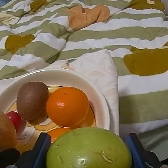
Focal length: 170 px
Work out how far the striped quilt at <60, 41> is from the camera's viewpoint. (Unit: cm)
Its depth is about 67.9 centimeters.

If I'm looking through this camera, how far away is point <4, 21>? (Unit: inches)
Around 35.4 inches.

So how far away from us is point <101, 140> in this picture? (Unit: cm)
The depth is 8.8 centimeters.

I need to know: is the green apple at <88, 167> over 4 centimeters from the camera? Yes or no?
yes

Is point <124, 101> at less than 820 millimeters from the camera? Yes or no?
yes

